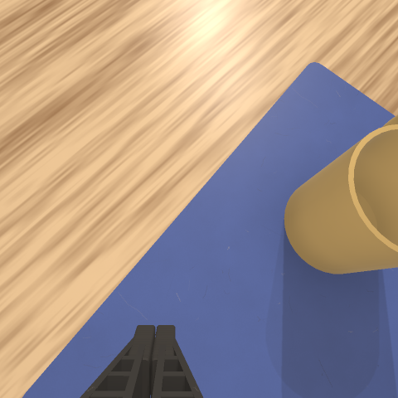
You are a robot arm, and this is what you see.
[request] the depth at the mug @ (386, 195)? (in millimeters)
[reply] 245 mm.
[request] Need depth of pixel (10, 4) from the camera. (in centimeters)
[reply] 28.5 cm.
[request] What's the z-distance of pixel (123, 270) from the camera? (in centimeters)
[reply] 23.1 cm.
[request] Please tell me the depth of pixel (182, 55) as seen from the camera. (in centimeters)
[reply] 29.2 cm.
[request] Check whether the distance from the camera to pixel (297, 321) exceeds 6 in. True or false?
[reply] True.
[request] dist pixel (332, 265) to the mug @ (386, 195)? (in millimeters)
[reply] 71 mm.
